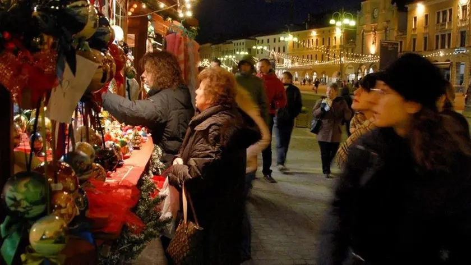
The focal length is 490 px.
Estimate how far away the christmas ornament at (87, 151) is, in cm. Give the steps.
Opposite edges: (76, 143), (95, 156)
Actual size ≈ 10.8 cm
Size in the image = √((95 - 76)² + (156 - 143)²) = 23 px
Depth = focal length × actual size / size in the image = 490 × 10.8 / 23 = 230.1 cm
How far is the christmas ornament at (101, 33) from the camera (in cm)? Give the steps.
Opposite edges: (102, 14), (90, 47)
Actual size ≈ 14.8 cm
Size in the image = √((102 - 90)² + (47 - 14)²) = 35 px
Depth = focal length × actual size / size in the image = 490 × 14.8 / 35 = 207.2 cm
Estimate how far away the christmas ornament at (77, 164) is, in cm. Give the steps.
Opposite edges: (67, 153), (89, 176)
Actual size ≈ 13.7 cm
Size in the image = √((89 - 67)² + (176 - 153)²) = 32 px
Depth = focal length × actual size / size in the image = 490 × 13.7 / 32 = 209.8 cm
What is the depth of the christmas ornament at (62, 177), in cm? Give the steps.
Opposite edges: (43, 163), (74, 192)
Actual size ≈ 15.9 cm
Size in the image = √((74 - 43)² + (192 - 163)²) = 42 px
Depth = focal length × actual size / size in the image = 490 × 15.9 / 42 = 185.5 cm
